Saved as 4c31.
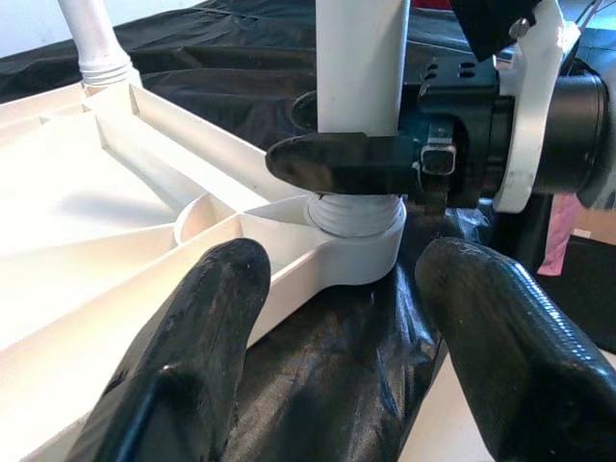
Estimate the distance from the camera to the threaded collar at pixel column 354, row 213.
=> 17.7 centimetres
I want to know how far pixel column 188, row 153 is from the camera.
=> 26.4 centimetres
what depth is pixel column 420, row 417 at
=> 15.2 centimetres
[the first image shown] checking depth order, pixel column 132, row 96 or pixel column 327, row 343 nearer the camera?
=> pixel column 327, row 343
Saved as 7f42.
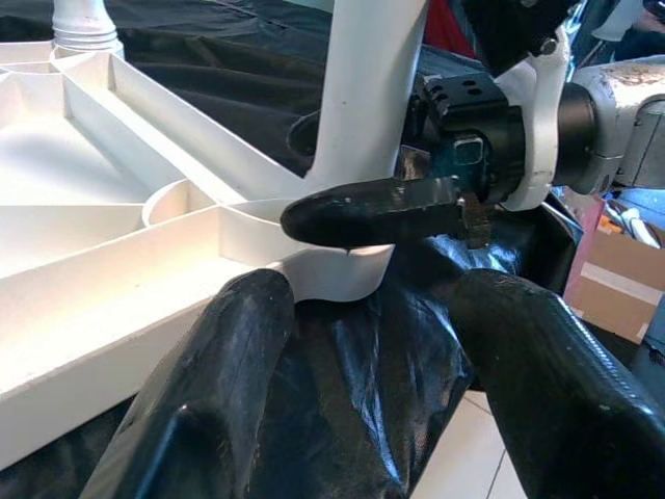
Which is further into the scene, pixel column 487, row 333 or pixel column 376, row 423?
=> pixel column 376, row 423
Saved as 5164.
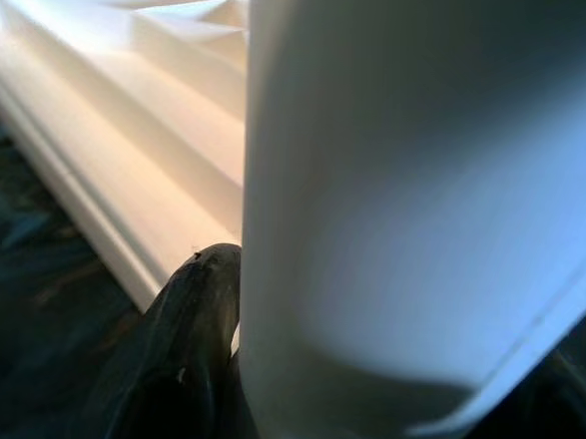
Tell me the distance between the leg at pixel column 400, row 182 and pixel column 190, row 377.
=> 4.0 centimetres
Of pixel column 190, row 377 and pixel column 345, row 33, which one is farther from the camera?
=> pixel column 190, row 377
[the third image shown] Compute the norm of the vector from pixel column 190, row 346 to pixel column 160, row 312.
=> 0.9 centimetres
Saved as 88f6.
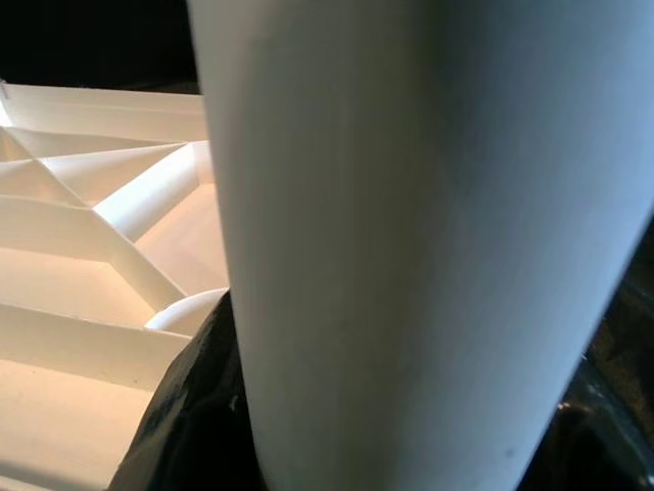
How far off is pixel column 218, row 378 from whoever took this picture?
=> 6.1 centimetres
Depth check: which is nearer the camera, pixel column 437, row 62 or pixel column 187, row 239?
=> pixel column 437, row 62
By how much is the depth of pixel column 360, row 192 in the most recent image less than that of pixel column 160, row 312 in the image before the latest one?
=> 2.0 centimetres
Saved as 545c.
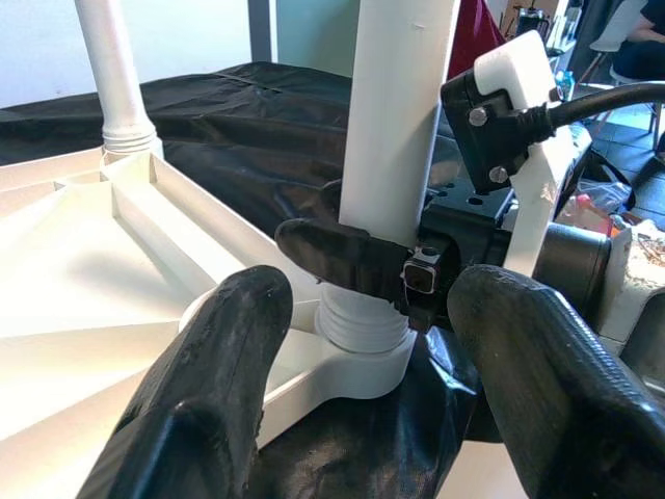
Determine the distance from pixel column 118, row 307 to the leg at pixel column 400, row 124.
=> 18.6 centimetres
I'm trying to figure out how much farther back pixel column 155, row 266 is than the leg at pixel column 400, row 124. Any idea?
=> 11.3 centimetres
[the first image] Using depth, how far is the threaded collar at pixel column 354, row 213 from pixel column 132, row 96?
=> 24.8 centimetres
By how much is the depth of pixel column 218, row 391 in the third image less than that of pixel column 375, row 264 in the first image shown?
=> 12.9 centimetres
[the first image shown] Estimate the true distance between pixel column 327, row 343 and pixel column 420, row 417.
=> 4.8 centimetres
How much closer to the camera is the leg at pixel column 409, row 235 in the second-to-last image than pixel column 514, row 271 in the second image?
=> 20.5 centimetres
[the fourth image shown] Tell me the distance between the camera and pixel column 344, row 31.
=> 3.8 centimetres
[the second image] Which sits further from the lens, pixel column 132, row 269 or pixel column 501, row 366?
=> pixel column 132, row 269
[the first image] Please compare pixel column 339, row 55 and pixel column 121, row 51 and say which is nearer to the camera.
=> pixel column 339, row 55
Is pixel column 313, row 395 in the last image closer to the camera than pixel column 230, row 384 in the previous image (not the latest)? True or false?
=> false
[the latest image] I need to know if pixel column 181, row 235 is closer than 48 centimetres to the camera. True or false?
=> true
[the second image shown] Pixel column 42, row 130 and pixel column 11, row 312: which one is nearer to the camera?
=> pixel column 11, row 312
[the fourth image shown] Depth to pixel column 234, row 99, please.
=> 4.8 centimetres
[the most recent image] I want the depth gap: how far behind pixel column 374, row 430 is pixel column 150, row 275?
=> 5.7 centimetres
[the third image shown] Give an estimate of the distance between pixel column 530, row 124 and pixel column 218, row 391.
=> 5.6 centimetres
